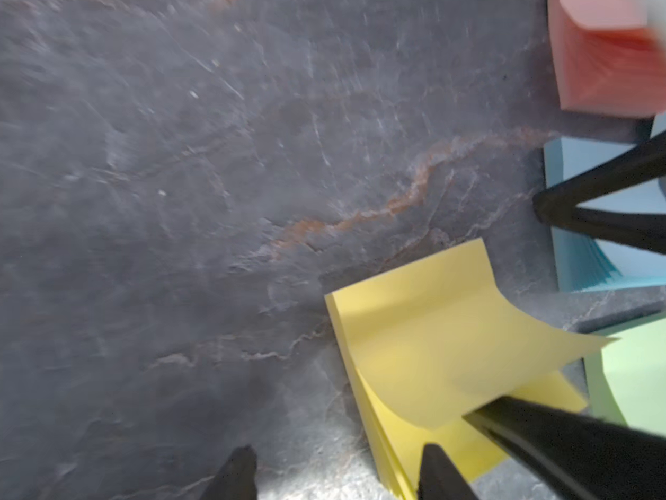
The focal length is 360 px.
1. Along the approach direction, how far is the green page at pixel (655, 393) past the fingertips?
~7.1 centimetres
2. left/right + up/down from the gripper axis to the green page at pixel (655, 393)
16.5 centimetres to the right and 4.8 centimetres down
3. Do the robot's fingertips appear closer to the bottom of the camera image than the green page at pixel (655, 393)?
yes
